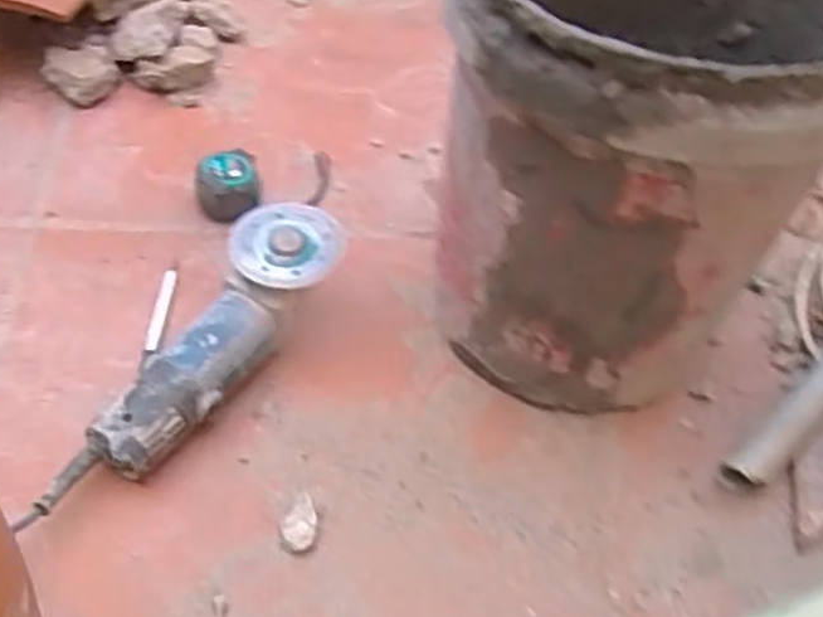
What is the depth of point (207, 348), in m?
0.696
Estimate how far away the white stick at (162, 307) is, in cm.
81.1
